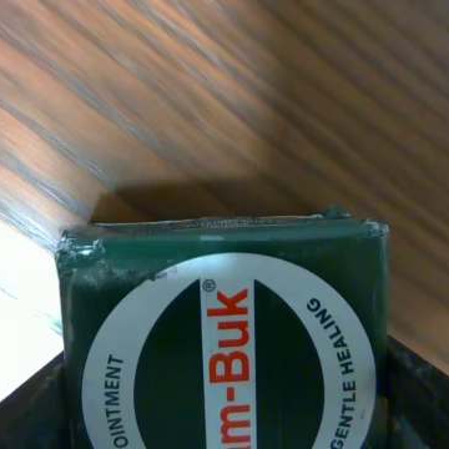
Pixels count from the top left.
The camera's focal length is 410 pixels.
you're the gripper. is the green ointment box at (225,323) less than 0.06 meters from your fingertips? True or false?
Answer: true
